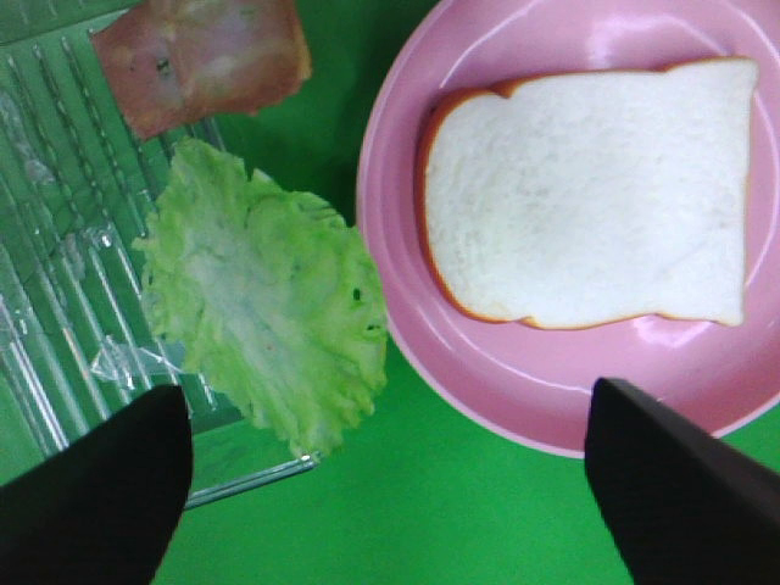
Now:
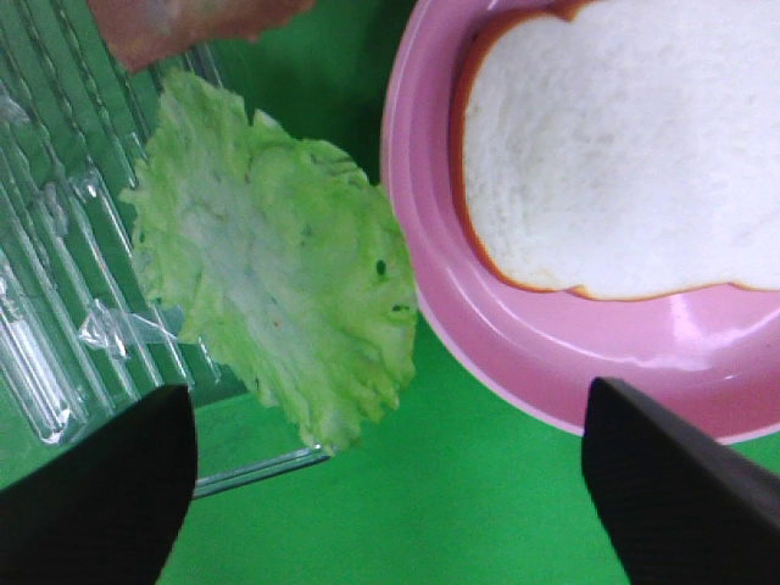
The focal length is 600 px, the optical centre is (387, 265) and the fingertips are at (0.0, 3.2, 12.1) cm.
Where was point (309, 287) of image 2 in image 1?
[297, 313]
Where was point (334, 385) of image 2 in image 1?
[319, 398]
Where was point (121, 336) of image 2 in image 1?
[129, 369]
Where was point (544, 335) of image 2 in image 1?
[502, 365]
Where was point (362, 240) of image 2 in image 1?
[341, 272]
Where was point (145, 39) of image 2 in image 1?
[156, 113]
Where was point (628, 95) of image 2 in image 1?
[558, 157]
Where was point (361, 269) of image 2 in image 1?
[340, 296]
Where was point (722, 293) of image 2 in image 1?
[649, 322]
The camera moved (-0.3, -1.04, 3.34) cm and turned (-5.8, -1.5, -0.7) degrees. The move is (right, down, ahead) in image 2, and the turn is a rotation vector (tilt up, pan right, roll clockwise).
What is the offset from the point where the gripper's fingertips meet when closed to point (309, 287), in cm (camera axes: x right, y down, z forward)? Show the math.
Same point in image 1: (297, 313)
Lens distortion: small
Without the rotation = (297, 313) rotated by (5.8, 1.5, 0.7) degrees = (313, 251)
Parallax in y = 251 − 287 = -36 px
Pixels from centre = 251 − 265 = -14 px
Depth = (focal length × move down − pixels from centre × move ahead) / parallax = (600 × (-1.04) − (-14) × 3.34) / (-36) = (-624 − (-46.76)) / (-36) = -577.24 / (-36) = 16.0 cm
Right of the camera = (x − centre x) × depth / focal length = (309 − 387) × 16.0 / 600 = -2.1 cm
Down from the camera = (y − centre y) × depth / focal length = (287 − 265) × 16.0 / 600 = 0.6 cm
From the fingertips = (right, down, depth) − fingertips = (-2.1, 0.6, 16.0) − (0.0, 3.2, 12.1) = (-2.1, -2.6, 3.9) cm
Between the fingers? no
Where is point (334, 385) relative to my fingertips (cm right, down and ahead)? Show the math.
Same point in image 1: (319, 398)
Lens distortion: small
Without the rotation = (319, 398) rotated by (5.8, 1.5, 0.7) degrees = (335, 334)
Parallax in y = 334 − 385 = -51 px
Pixels from centre = 334 − 265 = 69 px
Depth = (focal length × move down − pixels from centre × move ahead) / parallax = (600 × (-1.04) − 69 × 3.34) / (-51) = (-624 − 230.46) / (-51) = -854.46 / (-51) = 16.8 cm
Right of the camera = (x − centre x) × depth / focal length = (334 − 387) × 16.8 / 600 = -1.5 cm
Down from the camera = (y − centre y) × depth / focal length = (385 − 265) × 16.8 / 600 = 3.4 cm
From the fingertips = (right, down, depth) − fingertips = (-1.5, 3.4, 16.8) − (0.0, 3.2, 12.1) = (-1.5, 0.2, 4.7) cm
Between the fingers? no
